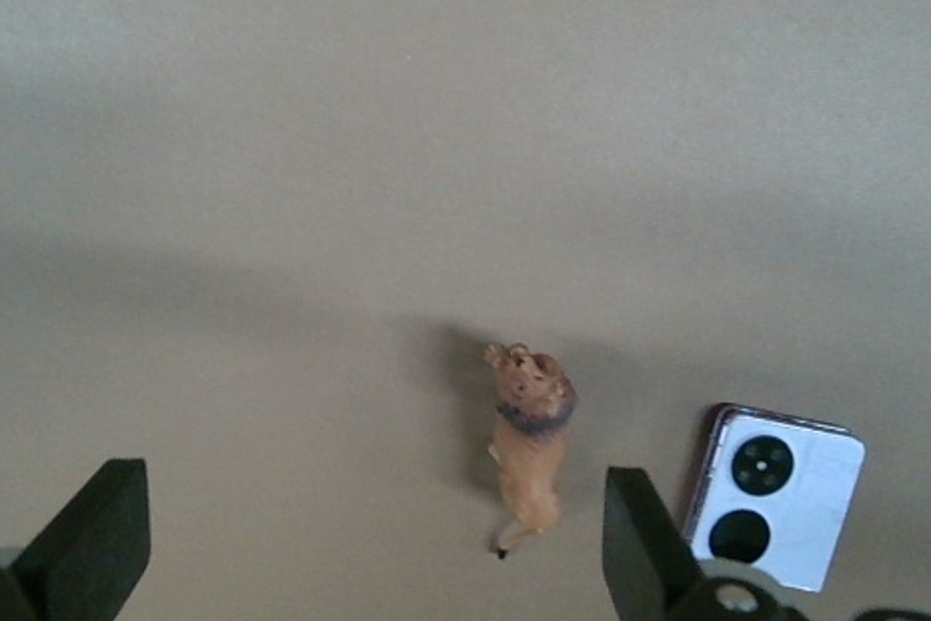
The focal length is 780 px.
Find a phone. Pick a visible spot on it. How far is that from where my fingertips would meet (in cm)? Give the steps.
Where the fingertips would meet: pixel (378, 512), depth ≈ 16.4 cm
Phone: pixel (777, 471), depth ≈ 38.0 cm
Forward = object depth - fingertip depth = 38.0 - 16.4 = 21.6 cm
Right of the fingertips ≈ 18.3 cm
Down from the fingertips ≈ 6.2 cm
Distance = √(forward² + right² + down²) = √(21.6² + 18.3² + 6.2²) = 29.0 cm
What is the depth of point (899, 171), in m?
0.375
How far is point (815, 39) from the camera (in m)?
0.365
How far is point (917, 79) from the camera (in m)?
0.369
